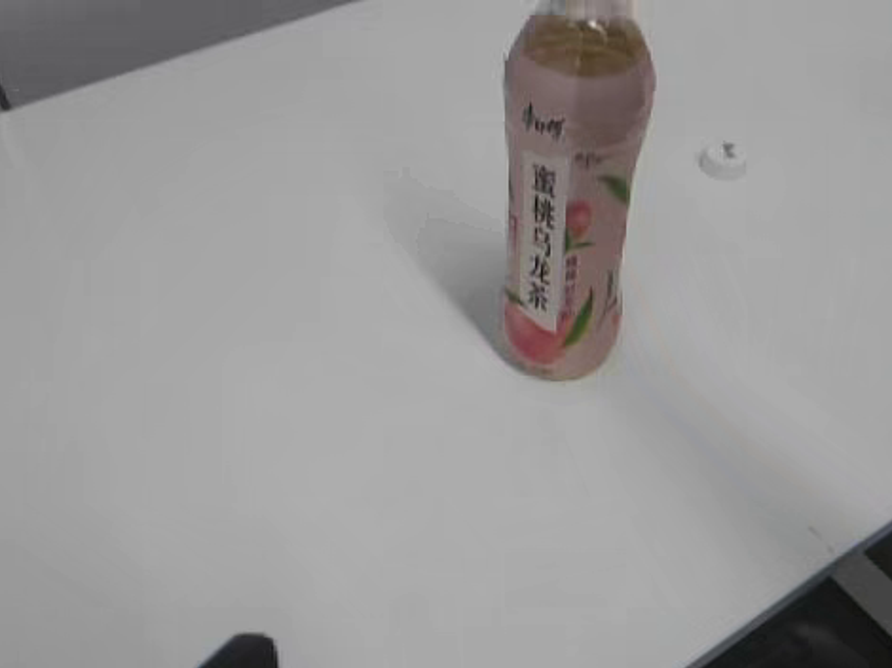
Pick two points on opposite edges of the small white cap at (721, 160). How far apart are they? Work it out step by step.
True span ≈ 2.9 cm
Endpoints: (699, 160), (746, 160)
Apparent span = 746 - 699 = 47 px
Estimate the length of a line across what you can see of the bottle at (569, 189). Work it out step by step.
True span ≈ 5.2 cm
Endpoints: (509, 188), (630, 190)
Apparent span = sqrt((630 - 509)^2 + (190 - 188)^2) = 121 px
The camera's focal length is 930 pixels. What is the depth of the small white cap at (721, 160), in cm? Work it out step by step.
Depth = focal length * true span / apparent span = 930 * 2.9 / 47 = 57.4 cm
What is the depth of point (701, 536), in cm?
42.3
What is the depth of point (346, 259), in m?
0.54
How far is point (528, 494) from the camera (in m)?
0.44
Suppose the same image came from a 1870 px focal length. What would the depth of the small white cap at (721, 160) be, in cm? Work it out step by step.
Depth = focal length * true span / apparent span = 1870 * 2.9 / 47 = 115.4 cm
